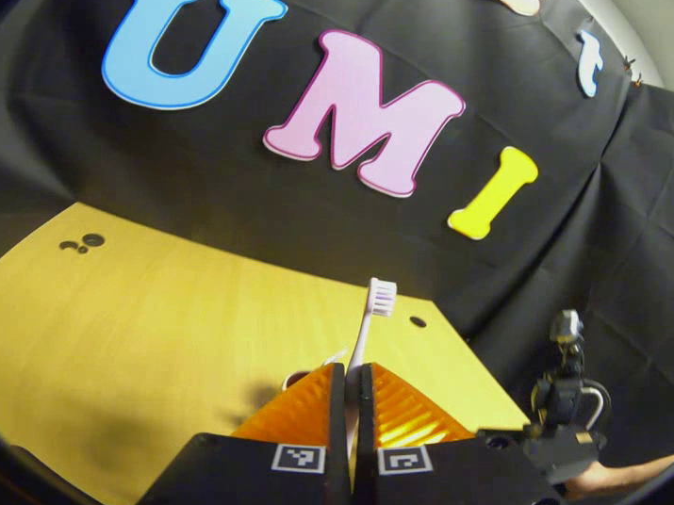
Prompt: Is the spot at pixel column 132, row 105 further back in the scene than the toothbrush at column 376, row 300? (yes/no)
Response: Yes

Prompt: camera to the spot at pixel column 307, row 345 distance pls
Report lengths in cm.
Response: Approximately 55.2 cm

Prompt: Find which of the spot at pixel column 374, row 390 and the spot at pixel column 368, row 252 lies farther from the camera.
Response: The spot at pixel column 368, row 252

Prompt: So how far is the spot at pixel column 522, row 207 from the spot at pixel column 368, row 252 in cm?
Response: Approximately 46.9 cm

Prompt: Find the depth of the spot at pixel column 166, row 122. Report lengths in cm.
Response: Approximately 47.5 cm

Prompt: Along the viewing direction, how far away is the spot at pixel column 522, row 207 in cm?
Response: Approximately 73.2 cm

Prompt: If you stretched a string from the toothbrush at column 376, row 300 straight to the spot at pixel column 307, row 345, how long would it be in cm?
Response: Approximately 42.1 cm

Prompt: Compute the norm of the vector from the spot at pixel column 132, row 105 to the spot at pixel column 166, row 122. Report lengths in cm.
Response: Approximately 9.3 cm

